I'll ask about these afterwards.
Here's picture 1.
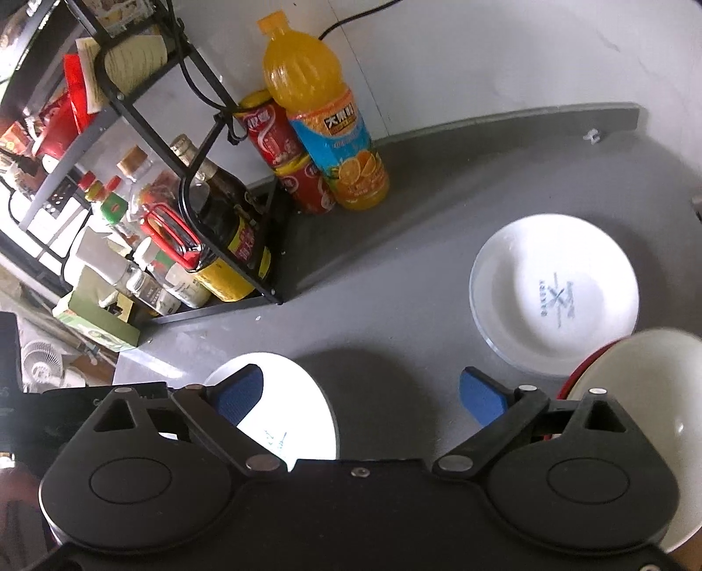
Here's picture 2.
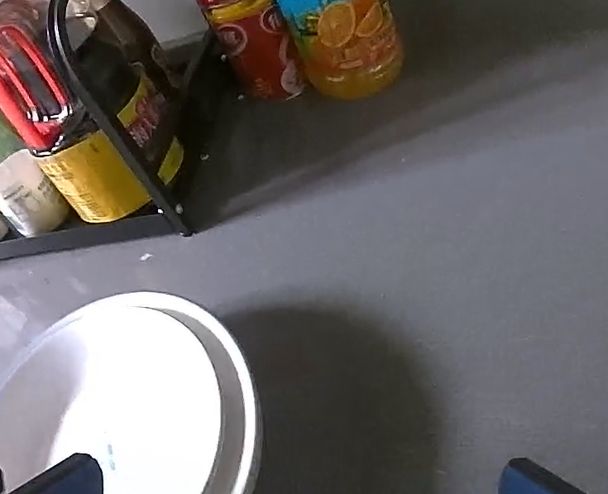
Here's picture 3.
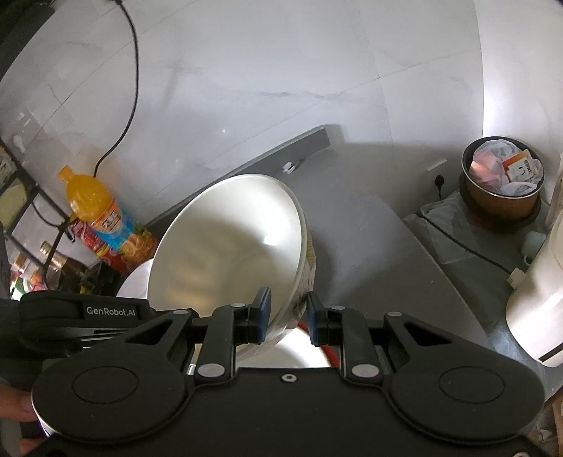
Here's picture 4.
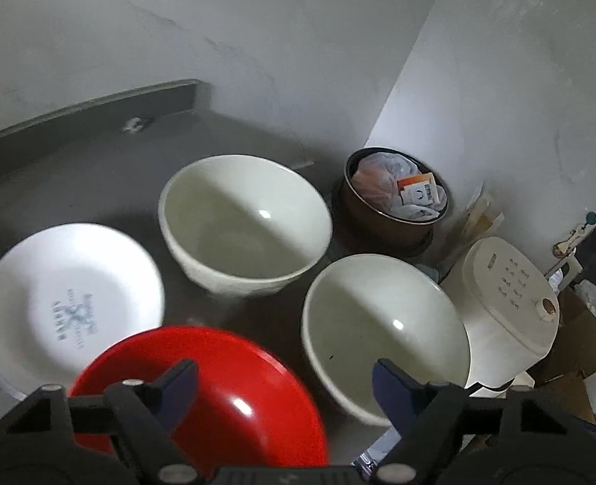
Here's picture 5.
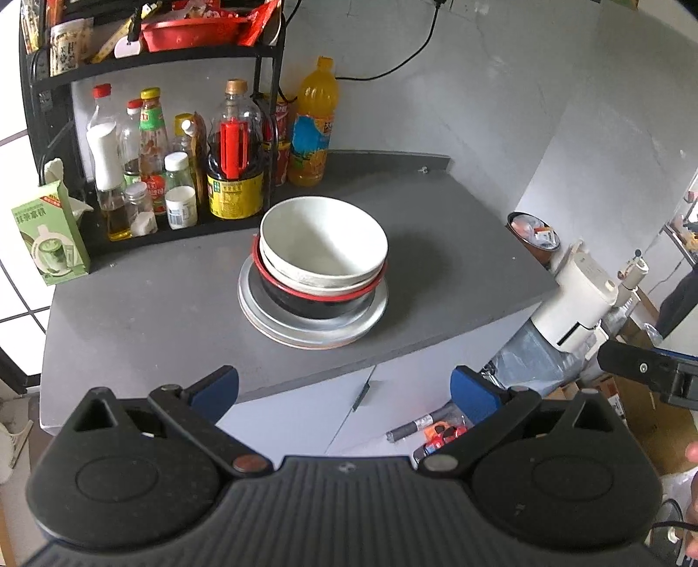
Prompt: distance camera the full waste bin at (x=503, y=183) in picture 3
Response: Roughly 44.4cm.

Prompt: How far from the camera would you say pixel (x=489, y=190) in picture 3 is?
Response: 46.5cm.

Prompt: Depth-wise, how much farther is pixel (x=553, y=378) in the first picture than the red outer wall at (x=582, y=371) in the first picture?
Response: 7.6cm farther.

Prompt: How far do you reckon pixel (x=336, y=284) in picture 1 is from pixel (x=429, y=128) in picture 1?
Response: approx 25.9cm

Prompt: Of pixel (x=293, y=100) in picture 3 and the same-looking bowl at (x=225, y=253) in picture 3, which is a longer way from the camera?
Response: Pixel (x=293, y=100) in picture 3 is the farther one.

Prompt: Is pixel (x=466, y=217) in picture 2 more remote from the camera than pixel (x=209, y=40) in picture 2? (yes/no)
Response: No.

